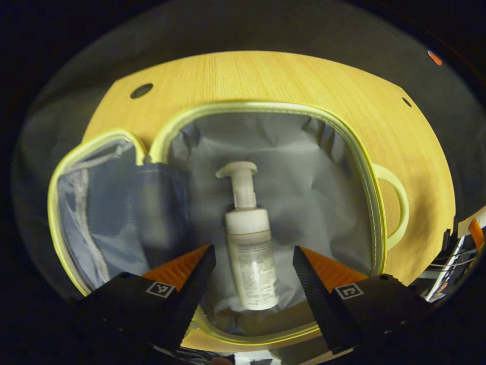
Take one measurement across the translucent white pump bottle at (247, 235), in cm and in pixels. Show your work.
True size ≈ 4.3 cm
Edge pixels: (227, 239), (270, 232)
Size in the image = √((270 - 227)² + (239 - 232)²) = 44 px
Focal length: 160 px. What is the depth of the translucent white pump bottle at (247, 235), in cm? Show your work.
Depth = focal length · true size / size in the image = 160 · 4.3 / 44 = 15.6 cm
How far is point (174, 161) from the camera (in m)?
0.167
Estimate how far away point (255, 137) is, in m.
0.207
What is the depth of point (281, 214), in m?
0.195
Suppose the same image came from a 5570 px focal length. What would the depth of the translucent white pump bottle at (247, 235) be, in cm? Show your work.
Depth = focal length · true size / size in the image = 5570 · 4.3 / 44 = 544.3 cm
